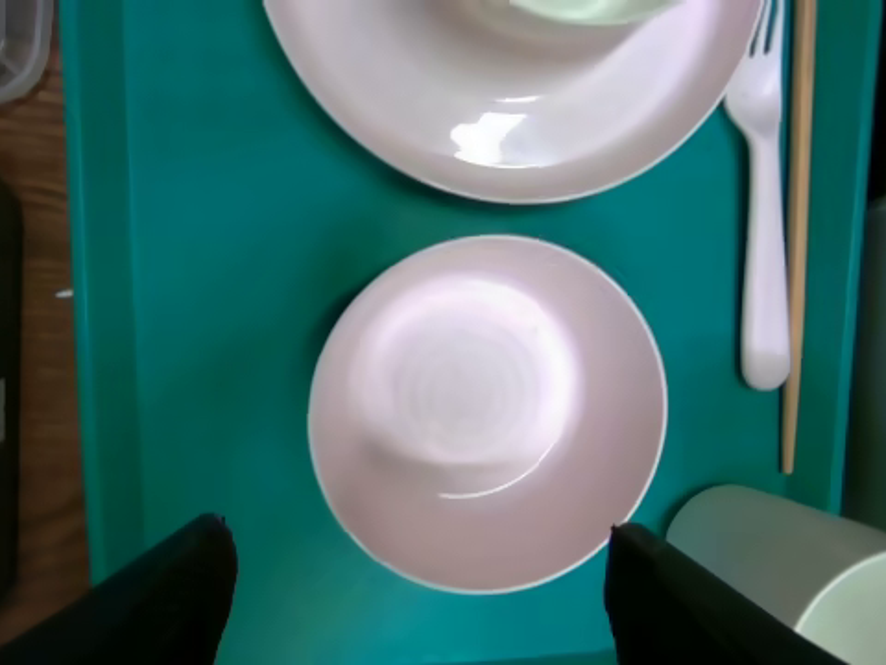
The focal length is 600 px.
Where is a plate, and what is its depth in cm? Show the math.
Position in the image: (521, 108)
Edges: (318, 101), (718, 101)
Apparent size = 718 - 318 = 400 px
Actual size ≈ 14.7 cm
Depth = focal length · actual size / apparent size = 600 · 14.7 / 400 = 22.1 cm
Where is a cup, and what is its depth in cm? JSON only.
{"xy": [877, 597], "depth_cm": 18.5}
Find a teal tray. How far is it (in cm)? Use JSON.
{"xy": [242, 218], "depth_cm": 22.4}
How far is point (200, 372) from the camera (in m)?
0.228
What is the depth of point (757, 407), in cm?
25.9
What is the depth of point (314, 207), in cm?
22.7
